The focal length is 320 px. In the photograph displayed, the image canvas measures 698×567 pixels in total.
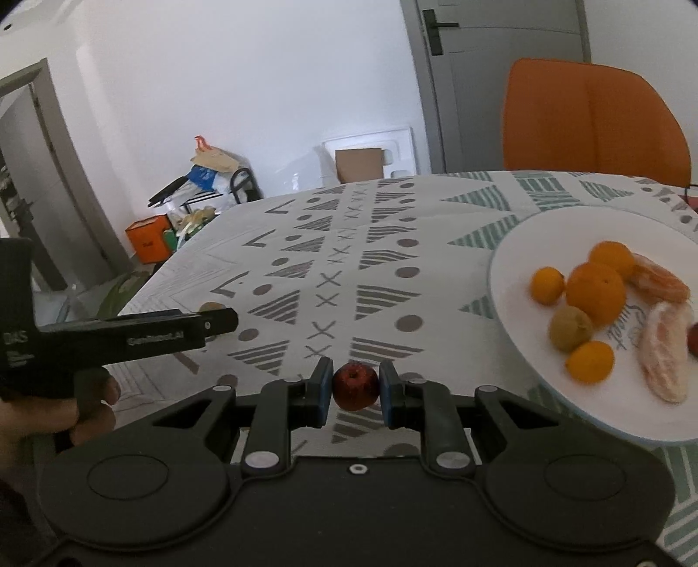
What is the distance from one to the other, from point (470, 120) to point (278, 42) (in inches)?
40.89

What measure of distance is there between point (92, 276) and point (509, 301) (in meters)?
3.268

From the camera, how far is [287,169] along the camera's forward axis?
1.577 meters

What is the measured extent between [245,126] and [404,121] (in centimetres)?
88.4

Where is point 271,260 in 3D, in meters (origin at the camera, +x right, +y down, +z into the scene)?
(-0.091, -0.030, 0.330)

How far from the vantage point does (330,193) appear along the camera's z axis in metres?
0.436

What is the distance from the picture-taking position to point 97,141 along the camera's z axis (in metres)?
1.721

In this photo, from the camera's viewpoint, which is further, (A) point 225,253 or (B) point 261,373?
(A) point 225,253

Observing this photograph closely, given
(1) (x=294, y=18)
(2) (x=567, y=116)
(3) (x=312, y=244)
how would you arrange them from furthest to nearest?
(1) (x=294, y=18)
(2) (x=567, y=116)
(3) (x=312, y=244)

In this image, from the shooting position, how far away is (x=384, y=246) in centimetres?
29.5

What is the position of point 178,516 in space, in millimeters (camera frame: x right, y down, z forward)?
(-29, 36, 37)

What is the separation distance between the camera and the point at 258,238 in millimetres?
381

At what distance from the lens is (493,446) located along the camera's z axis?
6.8 cm

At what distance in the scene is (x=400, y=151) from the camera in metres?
1.524

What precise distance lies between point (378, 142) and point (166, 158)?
1.429 meters

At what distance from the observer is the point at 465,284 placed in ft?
0.771

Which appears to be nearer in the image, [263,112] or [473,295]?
[473,295]

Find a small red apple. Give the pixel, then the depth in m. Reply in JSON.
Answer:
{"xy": [356, 385], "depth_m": 0.117}
